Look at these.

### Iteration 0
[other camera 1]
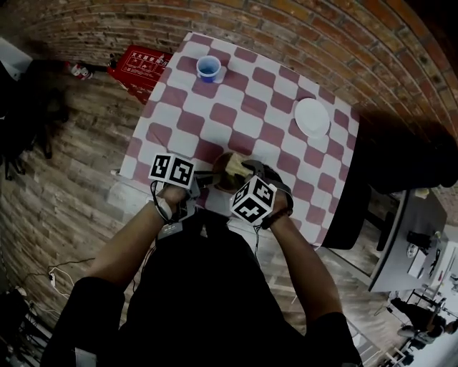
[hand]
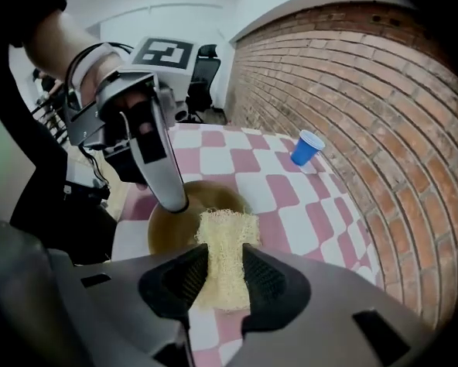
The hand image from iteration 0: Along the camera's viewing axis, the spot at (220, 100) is two hundred thirty-three centimetres out.
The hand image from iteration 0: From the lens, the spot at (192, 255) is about eight centimetres away.

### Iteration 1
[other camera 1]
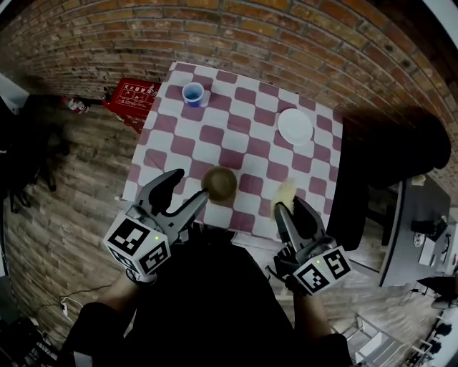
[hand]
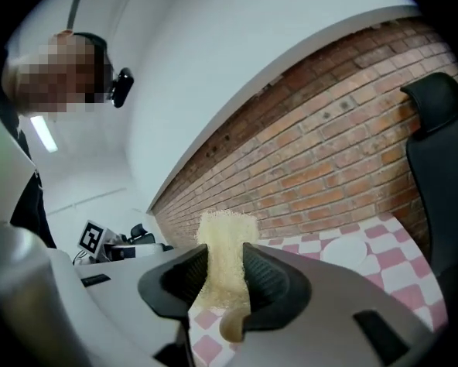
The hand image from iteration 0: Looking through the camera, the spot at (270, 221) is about twenty centimetres away.
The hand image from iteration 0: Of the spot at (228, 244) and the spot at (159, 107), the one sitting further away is the spot at (228, 244).
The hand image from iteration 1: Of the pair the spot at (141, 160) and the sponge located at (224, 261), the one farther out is the spot at (141, 160).
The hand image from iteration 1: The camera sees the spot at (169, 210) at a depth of one hundred fifty-eight centimetres.
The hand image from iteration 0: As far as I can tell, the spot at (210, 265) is ten centimetres from the camera.
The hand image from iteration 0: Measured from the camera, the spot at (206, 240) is eleven centimetres away.
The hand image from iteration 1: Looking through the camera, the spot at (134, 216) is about two hundred twenty-two centimetres away.
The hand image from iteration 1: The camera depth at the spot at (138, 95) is one hundred eleven centimetres.
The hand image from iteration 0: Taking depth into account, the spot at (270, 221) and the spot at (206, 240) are thirteen centimetres apart.
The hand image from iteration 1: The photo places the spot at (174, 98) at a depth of sixty-six centimetres.
